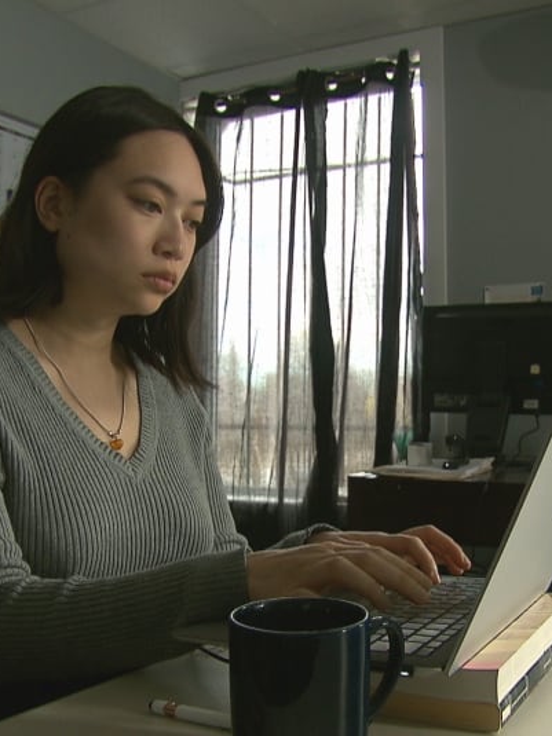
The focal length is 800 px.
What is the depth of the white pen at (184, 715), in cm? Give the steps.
Edge pixels: (148, 705), (231, 723)
Actual span parallel to the image plane ≈ 6.0 cm
Span in pixels = √((231 - 148)² + (723 - 705)²) = 85 px
Distance = focal length × actual span / span in pixels = 800 × 6.0 / 85 = 56.5 cm
